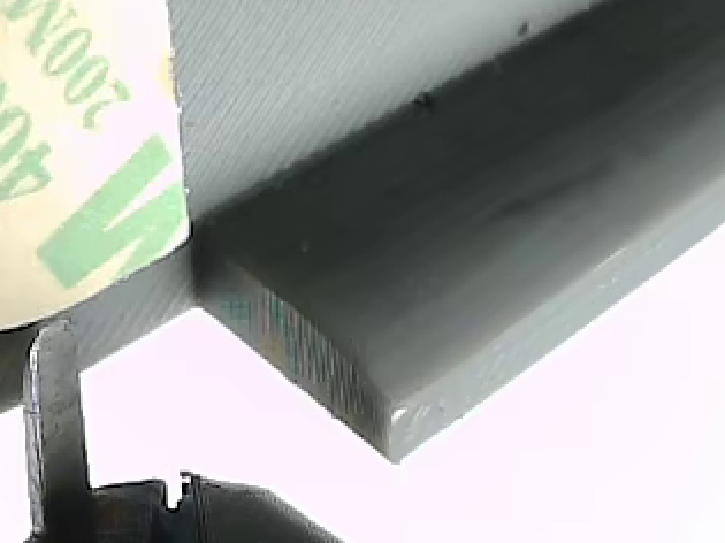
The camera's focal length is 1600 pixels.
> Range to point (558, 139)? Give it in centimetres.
12.6 cm
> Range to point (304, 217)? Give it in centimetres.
11.7 cm
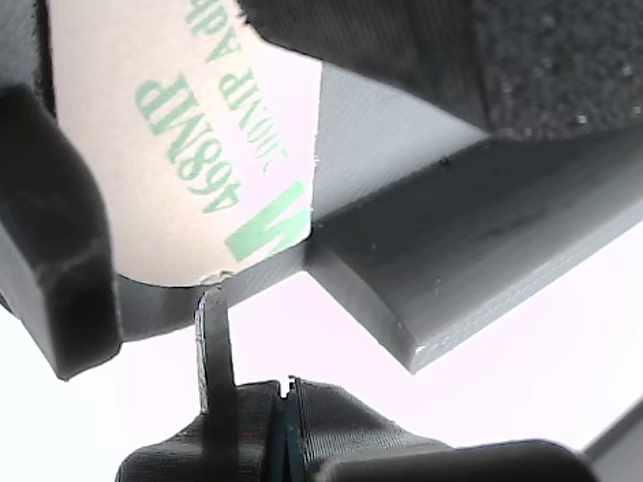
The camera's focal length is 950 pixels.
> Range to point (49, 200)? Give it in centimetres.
6.4 cm
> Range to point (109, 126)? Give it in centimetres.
8.4 cm
